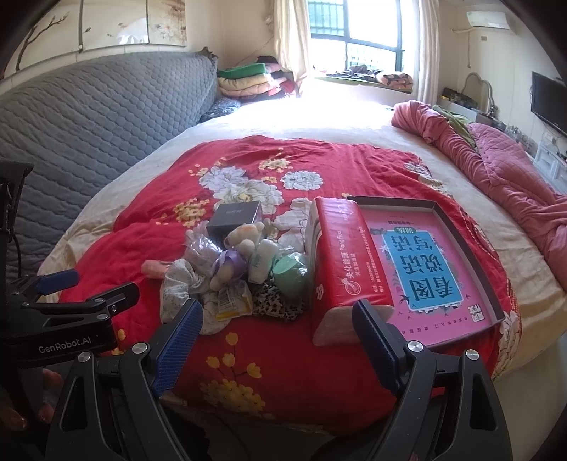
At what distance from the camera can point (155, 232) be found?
0.39 meters

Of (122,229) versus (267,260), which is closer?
(267,260)

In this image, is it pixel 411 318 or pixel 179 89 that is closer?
pixel 411 318

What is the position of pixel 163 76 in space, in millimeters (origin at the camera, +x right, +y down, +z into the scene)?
(-650, -931, 828)

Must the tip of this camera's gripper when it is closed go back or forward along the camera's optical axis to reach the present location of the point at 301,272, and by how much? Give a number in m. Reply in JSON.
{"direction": "forward", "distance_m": 0.111}

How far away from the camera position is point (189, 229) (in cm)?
37.2

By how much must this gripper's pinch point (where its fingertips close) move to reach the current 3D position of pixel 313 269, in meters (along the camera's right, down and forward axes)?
(0.039, -0.005, 0.124)

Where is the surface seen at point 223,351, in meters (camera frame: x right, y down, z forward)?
(-0.067, 0.131, 0.235)

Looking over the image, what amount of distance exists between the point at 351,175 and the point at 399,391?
556mm

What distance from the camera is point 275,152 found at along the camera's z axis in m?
0.64

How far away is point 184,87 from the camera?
40.63 inches

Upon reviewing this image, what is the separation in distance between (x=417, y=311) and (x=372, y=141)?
29.34 inches

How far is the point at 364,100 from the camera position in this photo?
2.30m

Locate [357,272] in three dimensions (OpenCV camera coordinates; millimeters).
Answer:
(78, 30, 209)

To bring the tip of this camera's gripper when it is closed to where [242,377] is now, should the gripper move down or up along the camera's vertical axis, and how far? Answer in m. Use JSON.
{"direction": "down", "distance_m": 0.121}

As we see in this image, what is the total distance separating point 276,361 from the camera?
22.7 cm

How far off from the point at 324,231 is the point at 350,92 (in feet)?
9.68

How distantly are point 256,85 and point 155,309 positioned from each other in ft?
6.39

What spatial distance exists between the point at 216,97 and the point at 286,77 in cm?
112.7

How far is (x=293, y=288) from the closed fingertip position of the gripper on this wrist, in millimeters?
125

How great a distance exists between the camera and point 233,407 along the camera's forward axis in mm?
213

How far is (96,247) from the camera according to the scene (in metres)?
0.35

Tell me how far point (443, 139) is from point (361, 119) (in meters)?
0.52

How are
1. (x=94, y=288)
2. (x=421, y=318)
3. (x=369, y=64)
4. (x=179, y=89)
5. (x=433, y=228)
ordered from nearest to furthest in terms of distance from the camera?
1. (x=421, y=318)
2. (x=94, y=288)
3. (x=433, y=228)
4. (x=179, y=89)
5. (x=369, y=64)

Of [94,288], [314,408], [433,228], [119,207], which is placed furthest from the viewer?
[119,207]

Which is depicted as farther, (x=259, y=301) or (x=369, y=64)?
(x=369, y=64)

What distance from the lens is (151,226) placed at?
411mm
